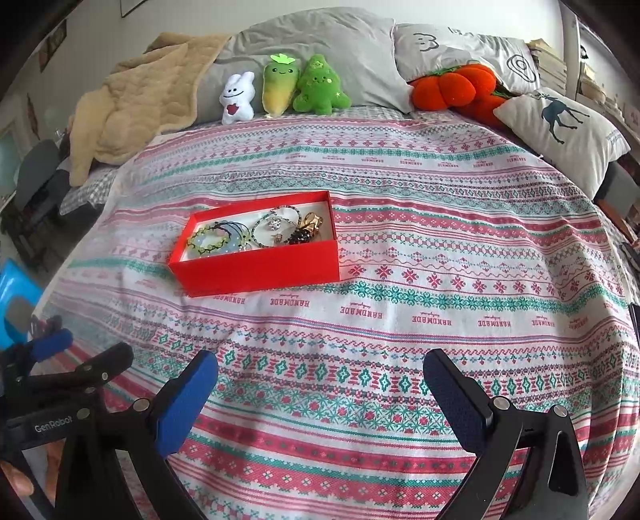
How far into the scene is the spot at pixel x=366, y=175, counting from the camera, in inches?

Looks like 15.0 inches.

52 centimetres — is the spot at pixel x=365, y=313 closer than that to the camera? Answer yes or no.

yes

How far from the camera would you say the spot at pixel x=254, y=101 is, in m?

Roughly 0.592 metres from the viewpoint.

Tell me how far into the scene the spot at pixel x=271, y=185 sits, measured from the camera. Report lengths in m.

It's roughly 0.361 metres from the lens.

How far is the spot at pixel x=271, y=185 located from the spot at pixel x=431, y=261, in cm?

My estimate is 25.9 centimetres.

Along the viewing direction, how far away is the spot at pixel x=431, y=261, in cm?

The camera is 25.7 centimetres from the spot at pixel x=431, y=261.

